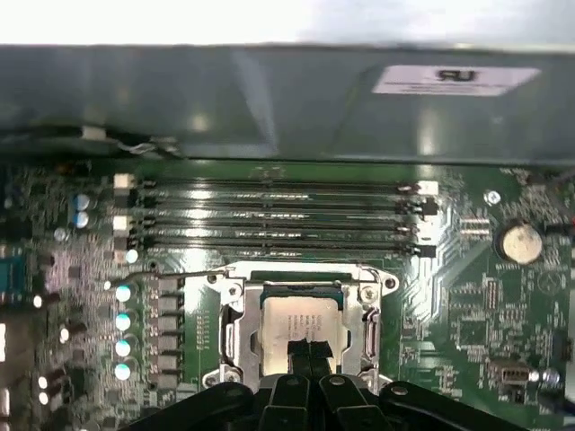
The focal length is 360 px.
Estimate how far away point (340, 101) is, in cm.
9.5
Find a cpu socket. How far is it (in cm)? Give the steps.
Position in the image: (274, 303)
Edges: (220, 325), (380, 328)
Size in pixels = sqrt((380 - 220)^2 + (328 - 325)^2) = 160 px
Actual size: about 8.3 cm
Depth = focal length * actual size / size in pixels = 360 * 8.3 / 160 = 18.7 cm
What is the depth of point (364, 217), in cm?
18.7
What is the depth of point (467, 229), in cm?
18.9
